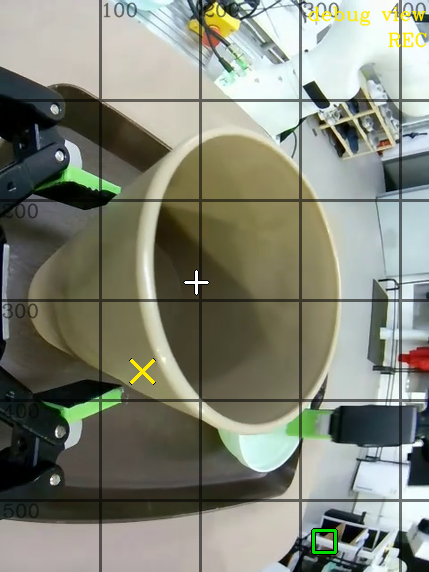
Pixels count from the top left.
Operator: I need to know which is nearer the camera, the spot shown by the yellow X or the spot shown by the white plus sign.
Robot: spot shown by the yellow X
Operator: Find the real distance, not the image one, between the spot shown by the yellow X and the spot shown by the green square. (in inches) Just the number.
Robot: 107.1
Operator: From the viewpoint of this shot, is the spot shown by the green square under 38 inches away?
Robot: no
